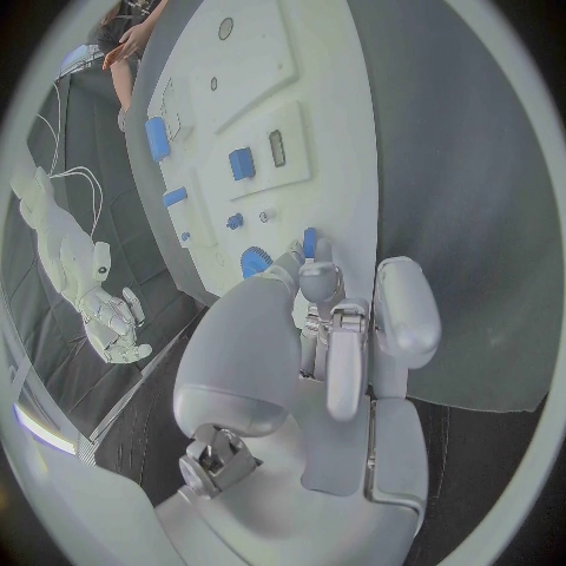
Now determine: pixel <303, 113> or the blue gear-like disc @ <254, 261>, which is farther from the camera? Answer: blue gear-like disc @ <254, 261>
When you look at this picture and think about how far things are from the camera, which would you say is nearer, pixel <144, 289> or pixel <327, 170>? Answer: pixel <327, 170>
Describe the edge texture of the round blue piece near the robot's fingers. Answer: ridged, with small teeth
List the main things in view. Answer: robot hands, white table, blue pieces, white boards, cables, a person
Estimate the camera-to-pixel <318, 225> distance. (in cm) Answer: 14
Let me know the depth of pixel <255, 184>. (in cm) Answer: 15
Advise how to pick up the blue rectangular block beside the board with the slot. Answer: Grip it gently across two opposite flat sides and lift it straight up.
